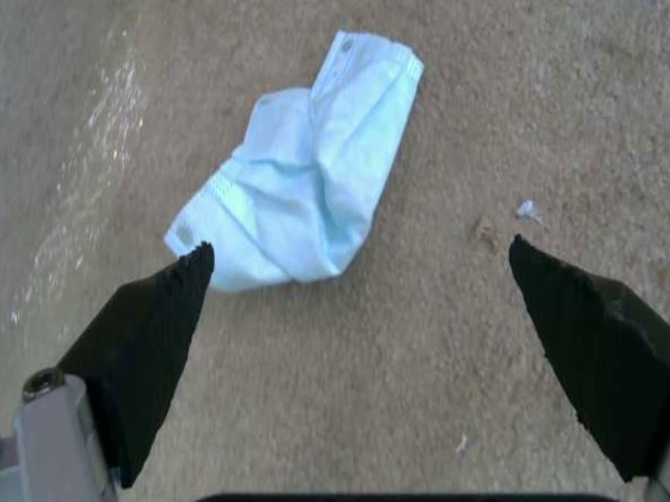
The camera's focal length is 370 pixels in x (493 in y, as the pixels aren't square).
Comparing the mask @ [303, 204] with the surface at [436, 84], the nearer to the camera is the mask @ [303, 204].
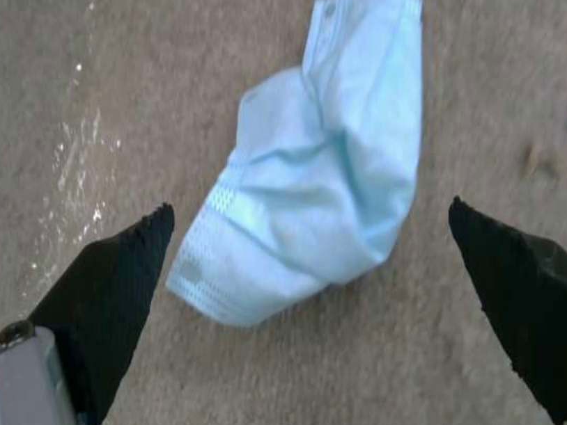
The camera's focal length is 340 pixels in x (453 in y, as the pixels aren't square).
Comparing the crumpled face mask @ [316, 175] with the surface at [196, 141], the nearer to the camera is the crumpled face mask @ [316, 175].
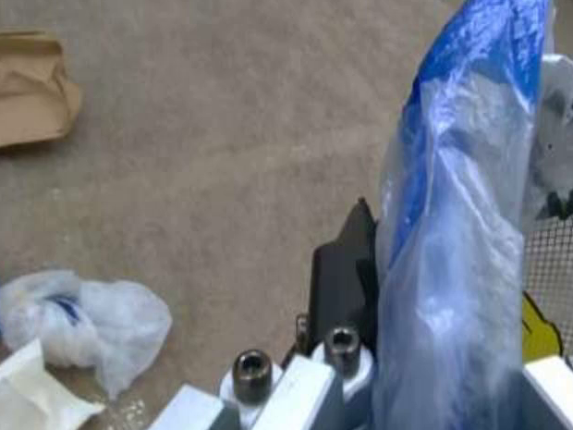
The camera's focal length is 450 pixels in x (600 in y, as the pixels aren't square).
Comparing the crumpled plastic wad @ [82, 322] with the surface at [140, 207], the nearer to the camera is the crumpled plastic wad @ [82, 322].
